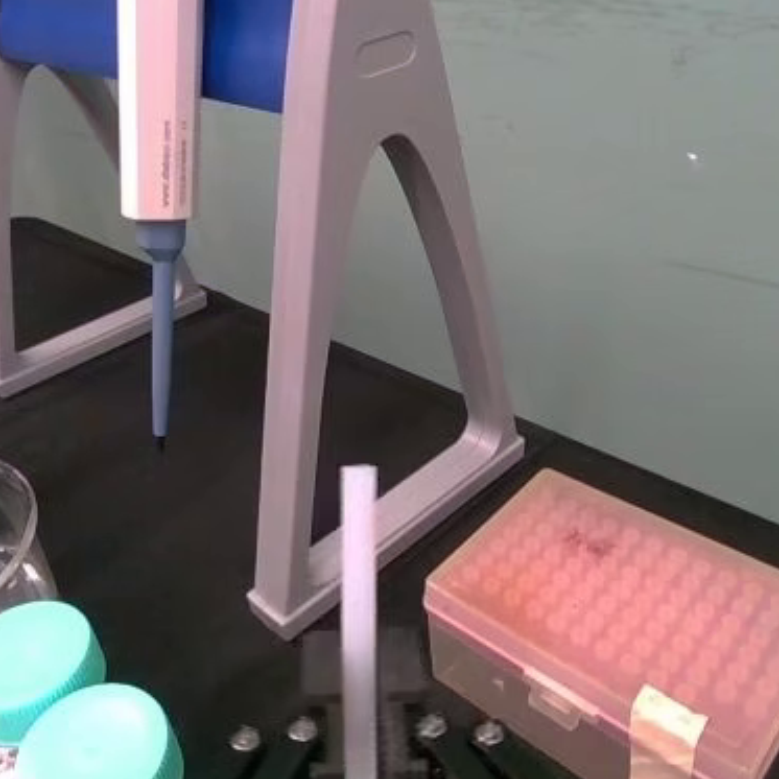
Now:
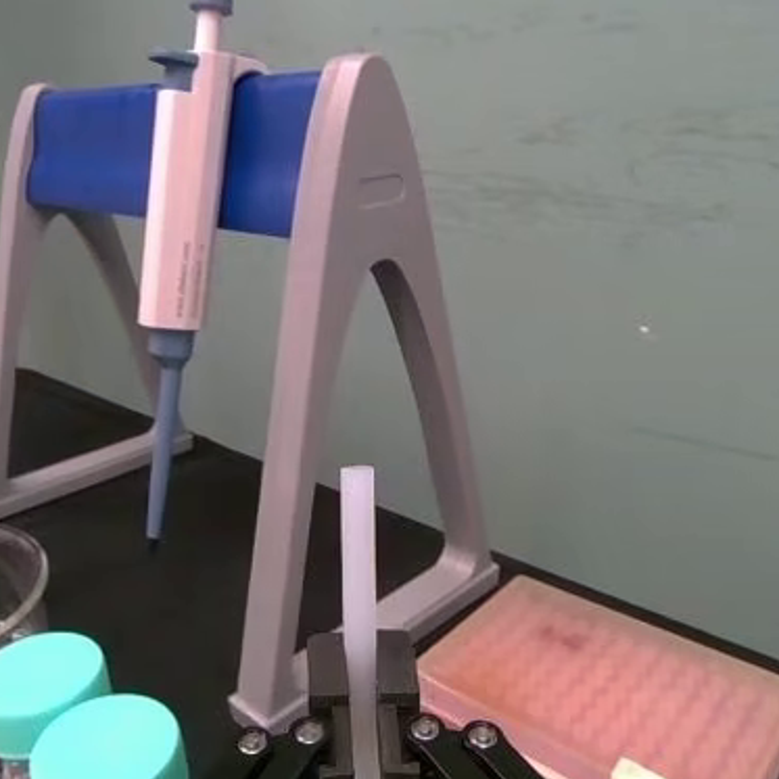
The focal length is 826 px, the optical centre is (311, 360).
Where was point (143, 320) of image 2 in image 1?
[126, 212]
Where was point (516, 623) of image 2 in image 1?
[540, 523]
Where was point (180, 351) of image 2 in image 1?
[171, 243]
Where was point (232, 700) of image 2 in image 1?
[250, 596]
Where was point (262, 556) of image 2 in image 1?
[270, 462]
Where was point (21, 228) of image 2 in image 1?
out of view
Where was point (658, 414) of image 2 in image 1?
[703, 249]
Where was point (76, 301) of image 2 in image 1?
[84, 131]
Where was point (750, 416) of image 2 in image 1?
out of view
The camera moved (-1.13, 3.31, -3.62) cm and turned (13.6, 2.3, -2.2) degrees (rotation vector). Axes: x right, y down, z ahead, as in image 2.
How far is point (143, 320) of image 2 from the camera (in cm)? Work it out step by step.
Same point in image 1: (126, 212)
Lens distortion: small
With the camera's turn undone = (126, 212) rotated by (-13.6, -2.3, 2.2) degrees = (96, 402)
Disparity in y = 402 - 320 = 82 px
Pixels from centre = 402 - 360 = 42 px
Depth = (focal length * move down - pixels from centre * move ahead) / disparity = (826 * 3.31 - 42 * (-3.62)) / 82 = (2734.06 - (-152.04)) / 82 = 2886.1 / 82 = 35.2 cm
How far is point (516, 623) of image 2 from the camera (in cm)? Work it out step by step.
Same point in image 1: (540, 523)
Lens distortion: small
With the camera's turn undone = (540, 523) rotated by (-13.6, -2.3, 2.2) degrees = (511, 747)
Disparity in y = 747 - 623 = 124 px
Pixels from centre = 747 - 360 = 387 px
Depth = (focal length * move down - pixels from centre * move ahead) / disparity = (826 * 3.31 - 387 * (-3.62)) / 124 = (2734.06 - (-1400.94)) / 124 = 4135 / 124 = 33.3 cm
